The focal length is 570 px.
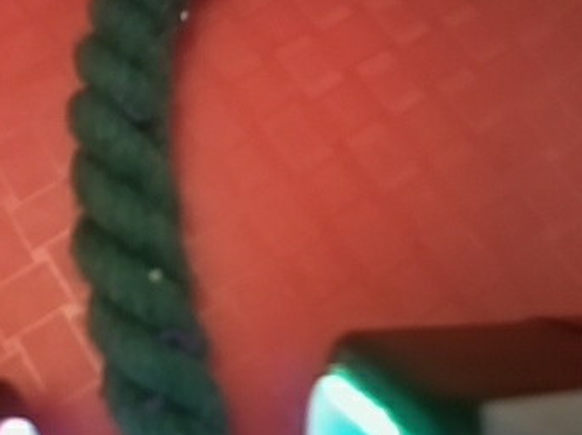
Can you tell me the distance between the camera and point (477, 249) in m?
0.081

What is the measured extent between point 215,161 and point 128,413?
3.6 centimetres

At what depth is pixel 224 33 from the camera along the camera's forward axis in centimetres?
8.5

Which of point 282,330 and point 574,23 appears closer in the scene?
point 282,330

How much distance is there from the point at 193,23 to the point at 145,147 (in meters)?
0.027

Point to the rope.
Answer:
(144,263)

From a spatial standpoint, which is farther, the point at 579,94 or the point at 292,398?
the point at 579,94

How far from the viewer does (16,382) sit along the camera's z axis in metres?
0.066

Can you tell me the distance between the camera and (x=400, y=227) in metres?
0.080

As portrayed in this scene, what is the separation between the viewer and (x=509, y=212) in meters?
0.083

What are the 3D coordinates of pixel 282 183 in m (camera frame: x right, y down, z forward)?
(-0.001, -0.005, 0.079)

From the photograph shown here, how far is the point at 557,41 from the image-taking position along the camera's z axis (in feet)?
0.307

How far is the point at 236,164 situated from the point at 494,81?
41mm

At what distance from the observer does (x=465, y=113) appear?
0.087 meters

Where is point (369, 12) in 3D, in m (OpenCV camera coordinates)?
(0.012, -0.031, 0.090)

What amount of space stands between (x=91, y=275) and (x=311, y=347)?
2.9 cm

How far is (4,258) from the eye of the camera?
7.0 cm
